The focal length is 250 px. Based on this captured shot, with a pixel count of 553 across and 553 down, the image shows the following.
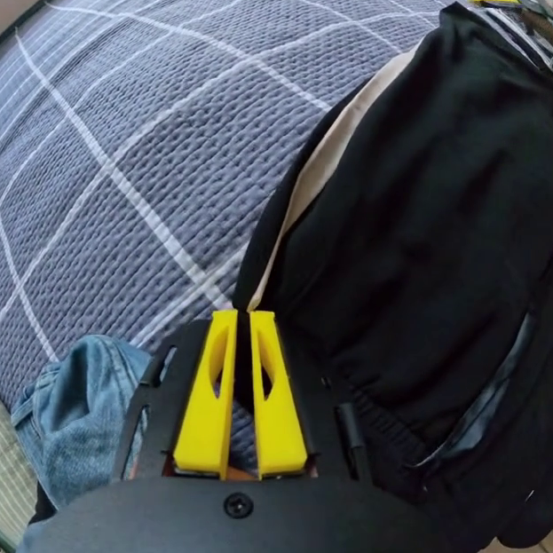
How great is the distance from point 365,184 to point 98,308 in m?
0.286

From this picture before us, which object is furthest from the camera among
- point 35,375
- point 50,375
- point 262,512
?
point 35,375

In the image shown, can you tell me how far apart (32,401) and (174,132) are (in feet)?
1.102

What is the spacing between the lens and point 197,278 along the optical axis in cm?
22.2

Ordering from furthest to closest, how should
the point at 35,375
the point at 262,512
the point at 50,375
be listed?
the point at 35,375, the point at 50,375, the point at 262,512

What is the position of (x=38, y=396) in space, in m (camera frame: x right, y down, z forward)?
(-0.230, 0.109, 0.150)

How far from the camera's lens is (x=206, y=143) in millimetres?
236

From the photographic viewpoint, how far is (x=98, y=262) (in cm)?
22.5

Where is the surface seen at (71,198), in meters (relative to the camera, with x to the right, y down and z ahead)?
(-0.248, -0.108, 0.236)

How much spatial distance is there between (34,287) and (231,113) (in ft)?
1.066

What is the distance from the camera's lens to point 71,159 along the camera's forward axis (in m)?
0.244

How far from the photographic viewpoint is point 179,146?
237 mm

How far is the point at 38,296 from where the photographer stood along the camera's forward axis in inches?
8.83

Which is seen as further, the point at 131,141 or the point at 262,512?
the point at 131,141

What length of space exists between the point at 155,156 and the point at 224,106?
3.65 inches

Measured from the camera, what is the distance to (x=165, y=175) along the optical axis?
0.767ft

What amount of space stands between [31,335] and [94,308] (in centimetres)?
13.1

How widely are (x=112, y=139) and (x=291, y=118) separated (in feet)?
0.699

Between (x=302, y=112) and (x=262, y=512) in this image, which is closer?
(x=262, y=512)

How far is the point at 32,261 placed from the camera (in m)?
0.230

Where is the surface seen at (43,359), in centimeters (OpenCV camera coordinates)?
(-29.3, 9.6, 21.3)

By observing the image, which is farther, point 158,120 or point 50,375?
point 158,120

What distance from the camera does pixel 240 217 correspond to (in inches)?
8.92
